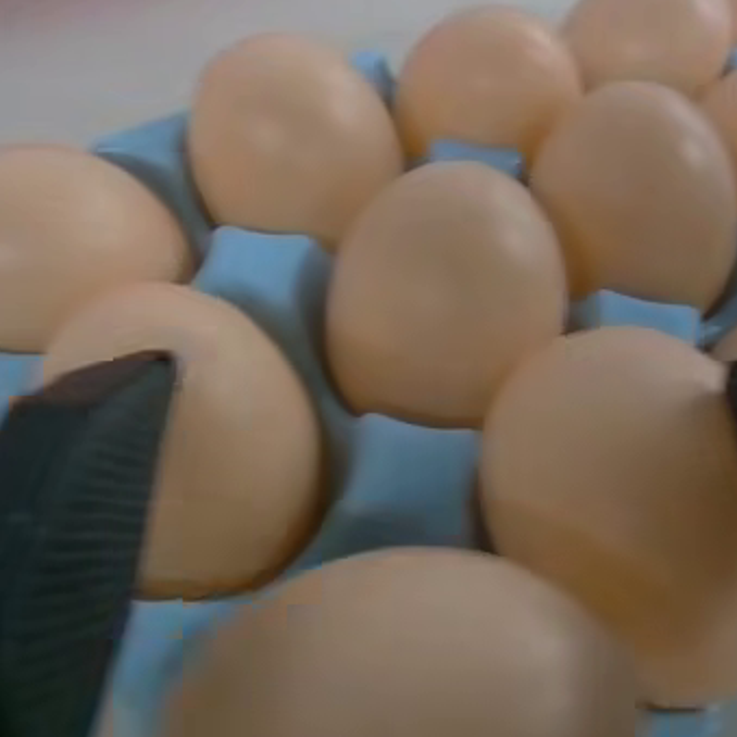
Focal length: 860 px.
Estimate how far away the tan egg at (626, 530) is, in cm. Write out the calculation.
Actual span: about 4.6 cm
Endpoints: (576, 336), (672, 706)
Span in the image = sqrt((672 - 576)^2 + (706 - 336)^2) = 382 px
Distance = focal length * actual span / span in the image = 860 * 4.6 / 382 = 10.4 cm
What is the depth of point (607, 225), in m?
0.141
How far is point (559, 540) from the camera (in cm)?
10.0
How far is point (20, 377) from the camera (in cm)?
12.6
